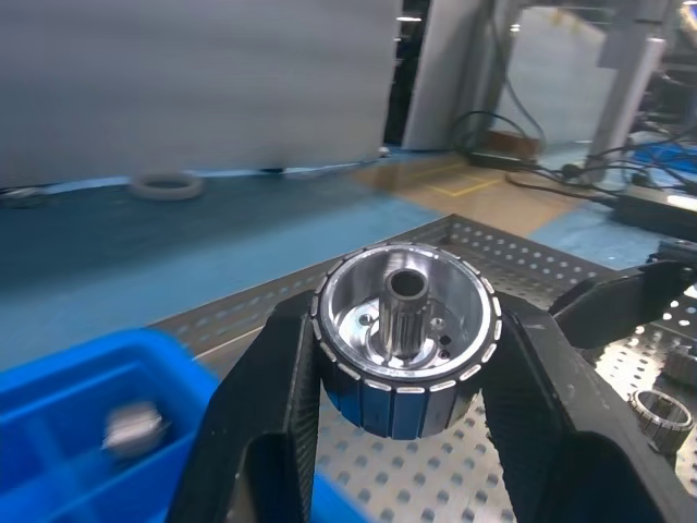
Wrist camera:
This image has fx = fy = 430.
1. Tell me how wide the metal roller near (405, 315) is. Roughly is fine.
4 cm
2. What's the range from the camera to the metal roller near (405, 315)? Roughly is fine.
The metal roller near (405, 315) sits about 8 cm away.
